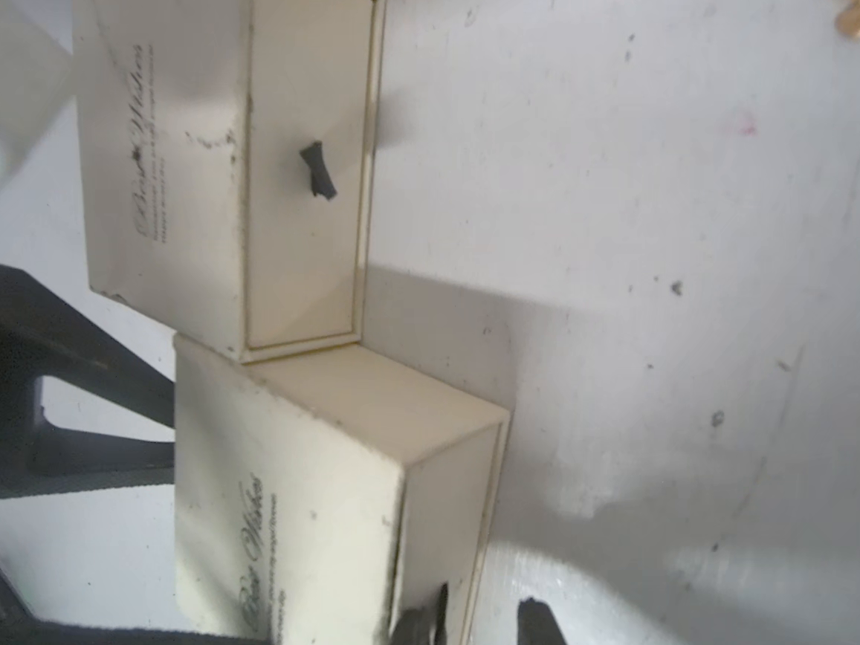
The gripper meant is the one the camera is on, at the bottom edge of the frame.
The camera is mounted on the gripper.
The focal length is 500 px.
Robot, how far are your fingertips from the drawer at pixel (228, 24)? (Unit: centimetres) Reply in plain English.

Straight-line range from the fingertips to the drawer at pixel (228, 24): 11.3 cm.

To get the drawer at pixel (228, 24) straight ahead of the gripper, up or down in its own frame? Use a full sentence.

In the gripper's own frame, the vertical direction toward the drawer at pixel (228, 24) is up.

